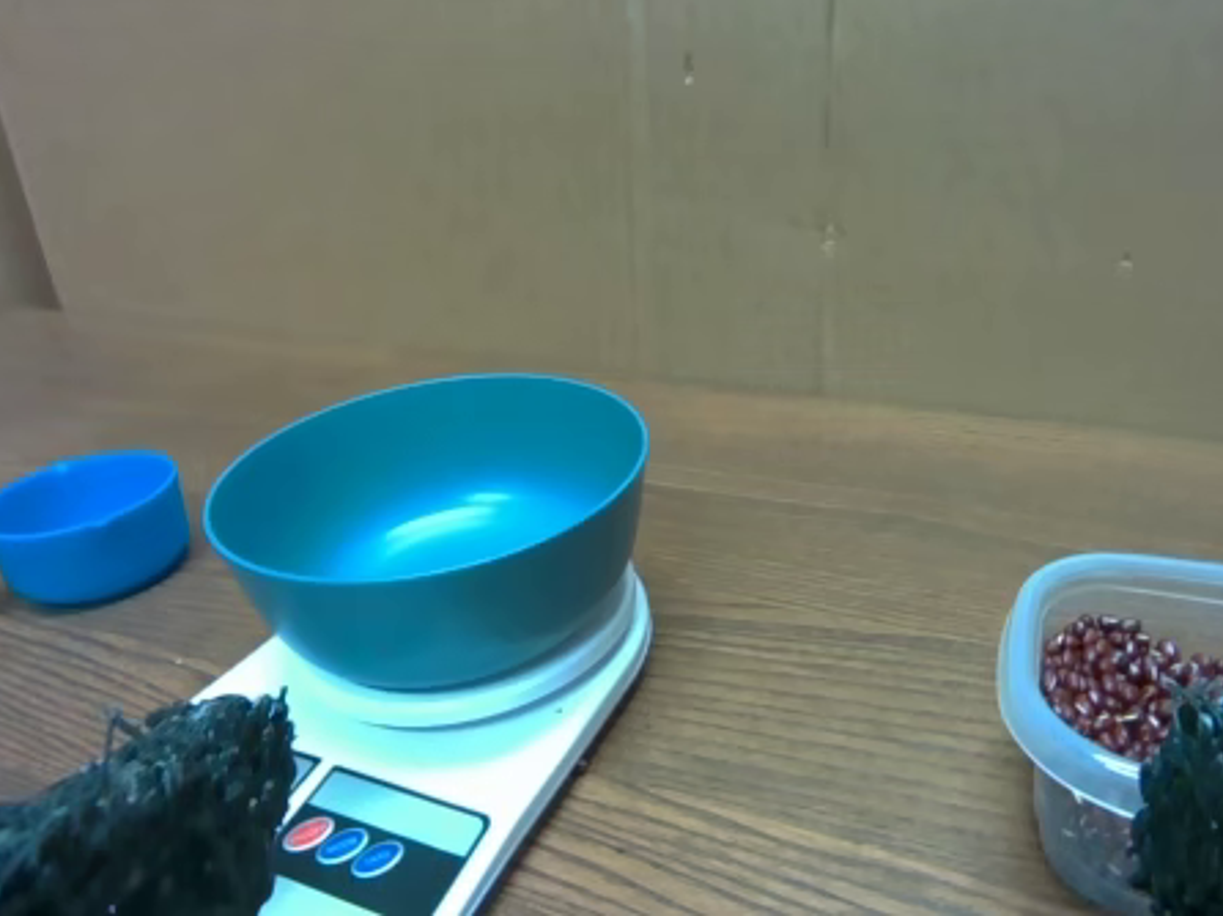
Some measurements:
Query: Would a gripper nudging the bowl near (423, 519) straight to the image's vertical midline push it right or left?
Result: Right.
Query: Mirror this picture across its vertical midline: is the bowl near (423, 519) now left or right of centre?
Result: Right.
